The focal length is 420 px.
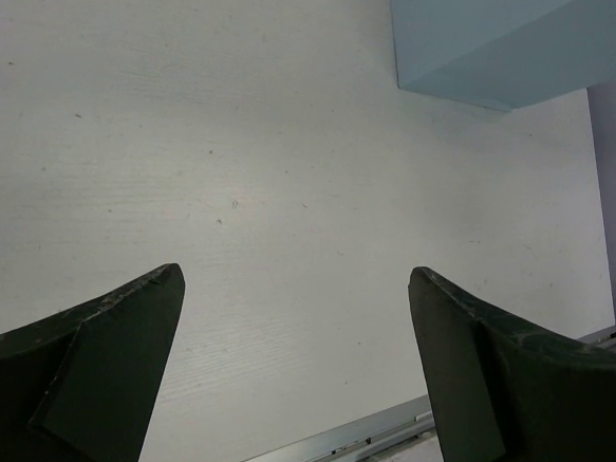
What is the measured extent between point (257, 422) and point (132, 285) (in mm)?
256

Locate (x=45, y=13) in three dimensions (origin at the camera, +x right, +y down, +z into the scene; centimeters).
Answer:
(-17.6, -14.6, 27.5)

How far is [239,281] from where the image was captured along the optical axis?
1.099ft

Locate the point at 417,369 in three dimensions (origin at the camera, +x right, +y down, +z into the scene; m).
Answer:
(0.115, 0.144, 0.432)

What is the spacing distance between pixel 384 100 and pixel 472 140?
0.482ft

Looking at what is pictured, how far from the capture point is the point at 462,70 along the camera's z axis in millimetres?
409

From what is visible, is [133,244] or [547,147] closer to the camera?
[133,244]

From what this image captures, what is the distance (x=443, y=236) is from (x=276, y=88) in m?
0.25

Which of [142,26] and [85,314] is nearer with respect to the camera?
[85,314]

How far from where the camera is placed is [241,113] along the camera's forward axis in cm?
34.7

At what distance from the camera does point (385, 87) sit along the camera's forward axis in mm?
439

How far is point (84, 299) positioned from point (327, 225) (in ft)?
0.68

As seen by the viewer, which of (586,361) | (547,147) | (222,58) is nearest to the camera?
(586,361)

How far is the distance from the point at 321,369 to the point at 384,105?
27.3cm

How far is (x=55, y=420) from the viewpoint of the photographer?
3.07 inches

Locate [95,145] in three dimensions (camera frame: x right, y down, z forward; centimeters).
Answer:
(-14.7, -5.9, 28.6)

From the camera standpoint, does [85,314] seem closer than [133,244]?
Yes

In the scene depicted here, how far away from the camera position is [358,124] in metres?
0.41

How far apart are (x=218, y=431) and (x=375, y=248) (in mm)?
215

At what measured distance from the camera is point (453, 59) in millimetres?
387

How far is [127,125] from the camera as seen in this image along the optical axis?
0.977 ft

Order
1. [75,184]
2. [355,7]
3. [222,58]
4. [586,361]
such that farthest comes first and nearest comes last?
[355,7], [222,58], [75,184], [586,361]

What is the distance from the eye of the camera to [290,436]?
348 mm
